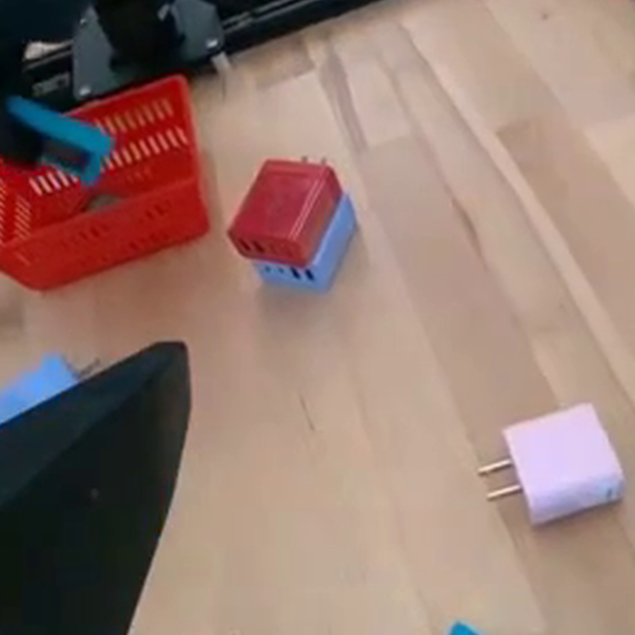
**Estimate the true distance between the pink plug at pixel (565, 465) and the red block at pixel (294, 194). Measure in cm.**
Estimated: 20.8 cm.

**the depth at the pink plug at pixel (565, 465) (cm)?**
Maybe 34.8 cm.

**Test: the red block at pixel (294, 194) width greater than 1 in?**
yes

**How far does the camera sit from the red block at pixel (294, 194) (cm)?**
45.3 cm.

